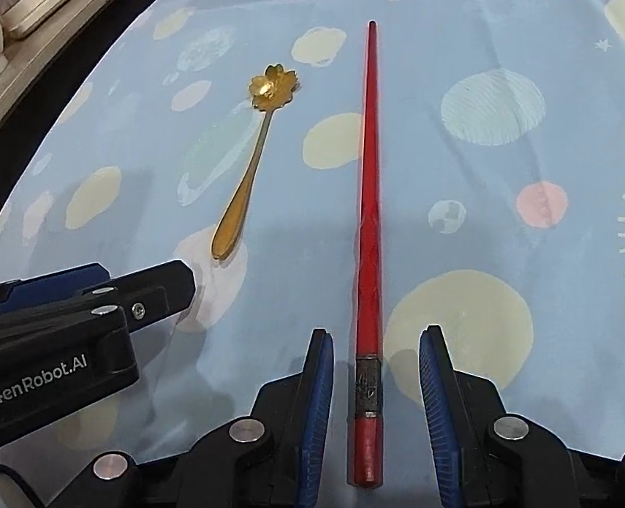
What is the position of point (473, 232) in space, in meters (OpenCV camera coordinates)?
(0.055, -0.007, 0.150)

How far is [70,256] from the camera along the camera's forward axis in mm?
232

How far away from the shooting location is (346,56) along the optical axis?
0.23 meters

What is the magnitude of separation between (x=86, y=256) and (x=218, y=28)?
7.97 inches

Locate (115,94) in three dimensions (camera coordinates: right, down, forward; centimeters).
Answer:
(-16.3, -12.5, 32.7)

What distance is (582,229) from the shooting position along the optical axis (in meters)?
0.13

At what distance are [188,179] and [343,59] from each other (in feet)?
0.35

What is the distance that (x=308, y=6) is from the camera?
0.29 meters

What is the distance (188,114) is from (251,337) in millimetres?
162

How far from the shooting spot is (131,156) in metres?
0.26

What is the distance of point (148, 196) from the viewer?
0.23 m

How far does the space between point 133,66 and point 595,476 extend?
15.79 inches

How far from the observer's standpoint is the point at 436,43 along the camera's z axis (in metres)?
0.21

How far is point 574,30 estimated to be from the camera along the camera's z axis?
0.18 metres

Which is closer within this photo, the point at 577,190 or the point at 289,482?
the point at 289,482

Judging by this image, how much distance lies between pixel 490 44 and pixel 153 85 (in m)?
0.23

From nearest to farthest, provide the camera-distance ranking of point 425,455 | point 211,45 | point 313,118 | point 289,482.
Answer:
point 289,482 < point 425,455 < point 313,118 < point 211,45

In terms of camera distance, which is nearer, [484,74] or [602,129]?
[602,129]

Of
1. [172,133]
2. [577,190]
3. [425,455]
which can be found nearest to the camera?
[425,455]

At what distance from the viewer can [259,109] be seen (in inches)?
9.26

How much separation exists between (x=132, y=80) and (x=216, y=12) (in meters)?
0.09

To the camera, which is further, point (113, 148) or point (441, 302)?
point (113, 148)

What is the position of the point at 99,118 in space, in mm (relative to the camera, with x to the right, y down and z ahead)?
(-170, -102, 316)
